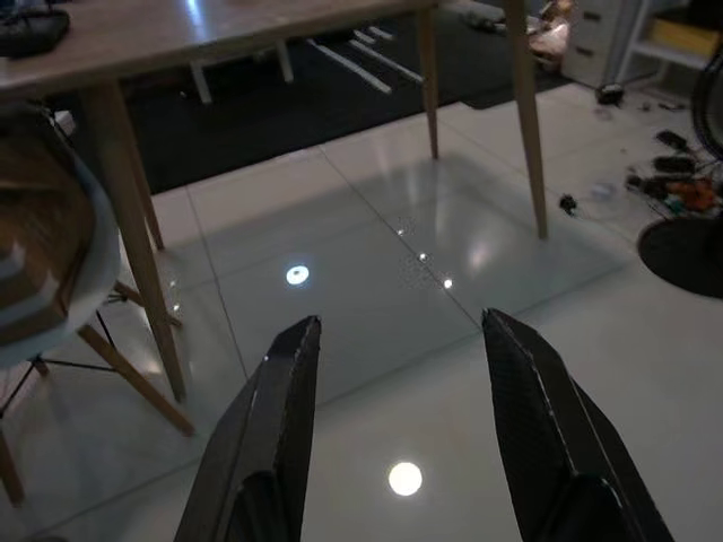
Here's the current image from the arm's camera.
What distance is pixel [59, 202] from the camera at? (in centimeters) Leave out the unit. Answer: 74.6
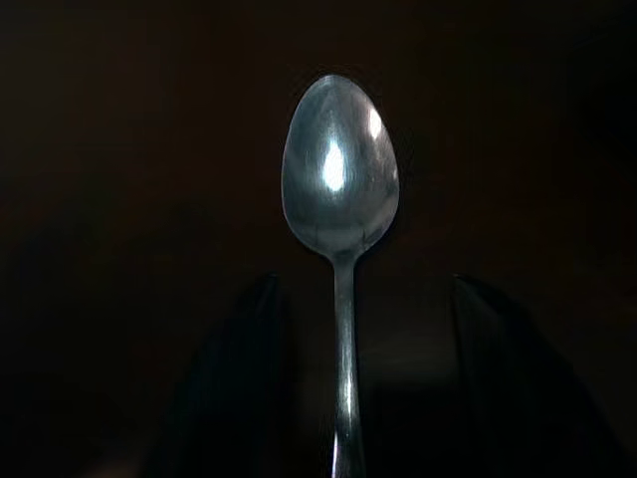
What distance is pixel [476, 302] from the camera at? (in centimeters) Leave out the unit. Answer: 9.0
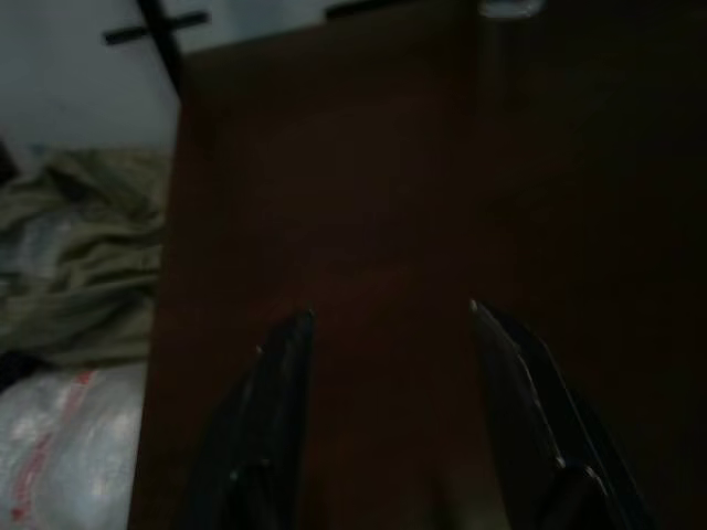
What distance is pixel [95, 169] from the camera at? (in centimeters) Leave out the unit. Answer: 92.5
